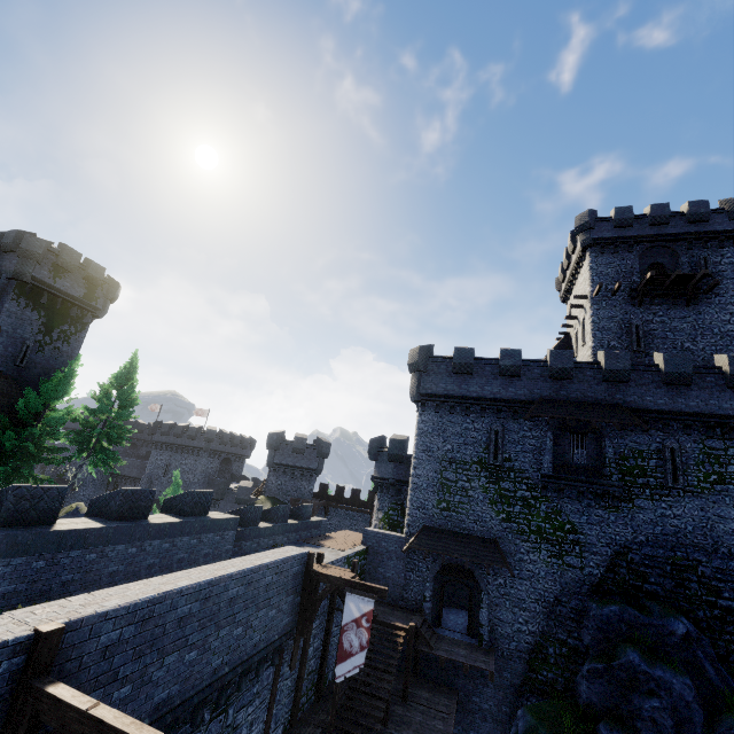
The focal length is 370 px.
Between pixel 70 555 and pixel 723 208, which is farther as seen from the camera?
pixel 723 208

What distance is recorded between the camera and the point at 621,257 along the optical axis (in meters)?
30.5

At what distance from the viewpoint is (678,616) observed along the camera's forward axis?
16.8 metres

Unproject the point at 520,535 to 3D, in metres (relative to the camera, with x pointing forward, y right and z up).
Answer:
(21.55, 8.99, -9.86)

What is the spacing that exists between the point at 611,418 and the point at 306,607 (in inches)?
746

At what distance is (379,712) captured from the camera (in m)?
15.1

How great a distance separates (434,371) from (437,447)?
17.4ft

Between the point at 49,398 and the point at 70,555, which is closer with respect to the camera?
the point at 70,555

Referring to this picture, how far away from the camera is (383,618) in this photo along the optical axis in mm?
19688

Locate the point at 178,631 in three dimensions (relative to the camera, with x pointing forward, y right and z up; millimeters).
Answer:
(8594, -4418, -6190)

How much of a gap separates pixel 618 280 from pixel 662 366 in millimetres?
11499

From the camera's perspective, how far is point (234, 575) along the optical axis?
10.4m

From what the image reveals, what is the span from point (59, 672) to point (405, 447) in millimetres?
24490

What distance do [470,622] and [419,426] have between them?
11849 mm

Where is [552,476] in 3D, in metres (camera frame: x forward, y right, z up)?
(21.53, 10.87, -6.43)

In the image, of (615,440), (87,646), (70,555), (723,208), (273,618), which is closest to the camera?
(87,646)

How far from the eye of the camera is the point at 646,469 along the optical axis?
68.1 ft

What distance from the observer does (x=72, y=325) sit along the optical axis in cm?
3209

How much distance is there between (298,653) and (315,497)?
2726cm

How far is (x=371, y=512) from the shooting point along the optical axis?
3881 cm

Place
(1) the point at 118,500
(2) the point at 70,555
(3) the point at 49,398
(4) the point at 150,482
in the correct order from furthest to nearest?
(4) the point at 150,482 → (3) the point at 49,398 → (1) the point at 118,500 → (2) the point at 70,555

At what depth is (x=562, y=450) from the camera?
22641 mm

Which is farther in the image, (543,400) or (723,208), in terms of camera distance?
(723,208)
